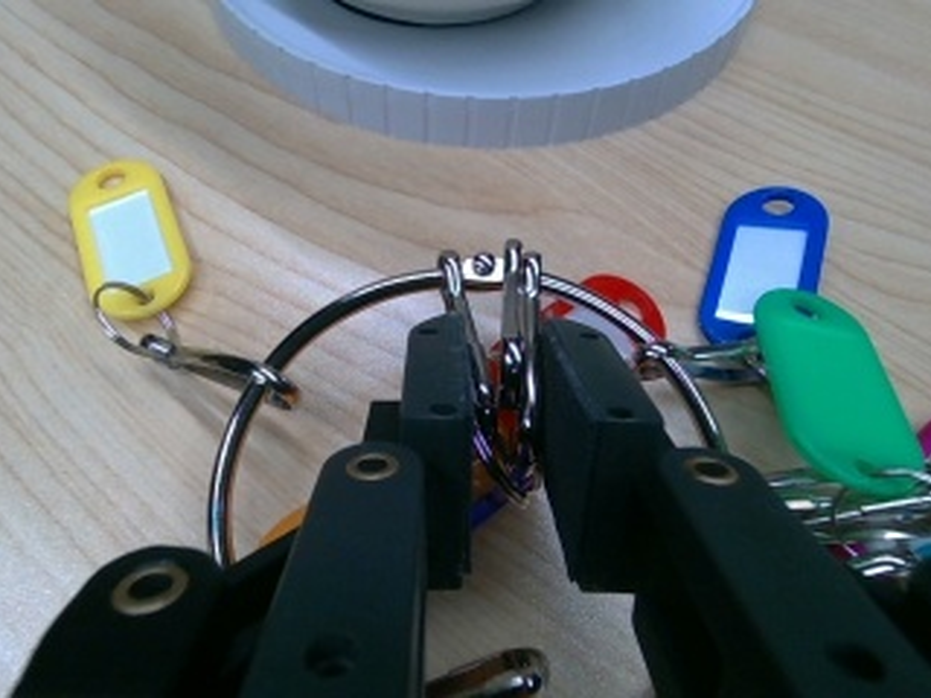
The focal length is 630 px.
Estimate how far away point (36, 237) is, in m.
0.144
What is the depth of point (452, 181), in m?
0.155
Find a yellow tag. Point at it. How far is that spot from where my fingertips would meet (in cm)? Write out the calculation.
Where the fingertips would meet: pixel (499, 385), depth ≈ 11.2 cm
Yellow tag: pixel (123, 219), depth ≈ 14.3 cm
Ahead = object depth − fingertip depth = 14.3 − 11.2 = 3.1 cm
Right of the fingertips ≈ -8.3 cm
Down from the fingertips ≈ -3.6 cm
Distance = √(ahead² + right² + down²) = √(3.1² + (-8.3)² + (-3.6)²) = 9.6 cm
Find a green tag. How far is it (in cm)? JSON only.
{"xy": [833, 394], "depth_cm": 10.3}
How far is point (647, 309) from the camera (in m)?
0.137
